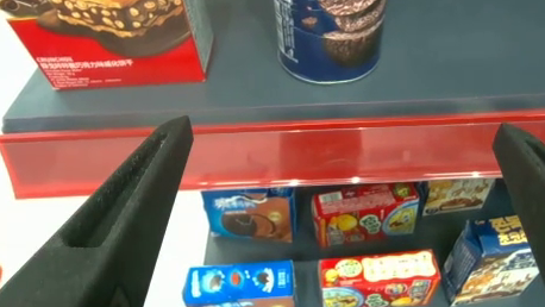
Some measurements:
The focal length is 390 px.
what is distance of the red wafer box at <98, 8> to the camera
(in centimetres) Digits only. 21
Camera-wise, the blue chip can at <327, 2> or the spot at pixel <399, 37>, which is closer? blue chip can at <327, 2>
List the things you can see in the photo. A shelf with a red edge, a dark blue can, several red and blue snack boxes, and two black gripper fingers.
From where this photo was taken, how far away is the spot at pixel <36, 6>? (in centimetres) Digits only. 21
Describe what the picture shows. A gripper with black fingers faces a dark grey shelf with a red front edge, with a red box and a blue can on top and small snack boxes below.
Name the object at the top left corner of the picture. A red snack box
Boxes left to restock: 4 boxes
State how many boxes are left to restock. 4 boxes
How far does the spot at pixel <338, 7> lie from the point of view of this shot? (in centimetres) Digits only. 19
